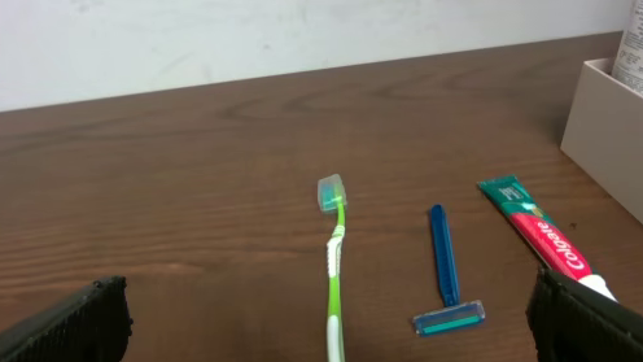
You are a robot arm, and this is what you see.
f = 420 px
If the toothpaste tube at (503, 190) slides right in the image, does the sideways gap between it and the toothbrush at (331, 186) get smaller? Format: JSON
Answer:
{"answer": "no"}
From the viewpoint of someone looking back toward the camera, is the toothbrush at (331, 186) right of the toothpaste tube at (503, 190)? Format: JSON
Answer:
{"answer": "yes"}
